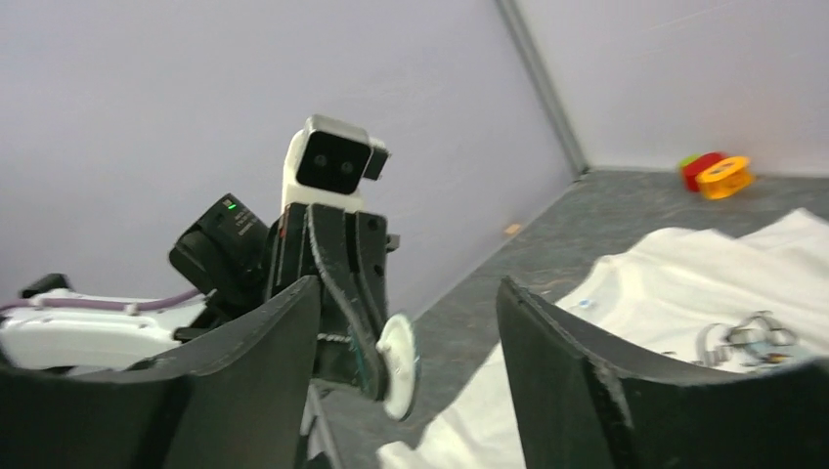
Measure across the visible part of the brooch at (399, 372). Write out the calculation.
Physical size ≈ 4.1 cm
Edges: (393, 316), (405, 417)
Apparent size = √((405 − 393)² + (417 − 316)²) = 102 px
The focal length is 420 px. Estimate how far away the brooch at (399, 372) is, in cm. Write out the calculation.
Depth = focal length × physical size / apparent size = 420 × 4.1 / 102 = 16.9 cm
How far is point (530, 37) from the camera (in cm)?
82.9
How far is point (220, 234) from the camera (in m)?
0.31
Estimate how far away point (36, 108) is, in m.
0.59
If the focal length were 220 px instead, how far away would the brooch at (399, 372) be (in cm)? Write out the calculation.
Depth = focal length × physical size / apparent size = 220 × 4.1 / 102 = 8.8 cm
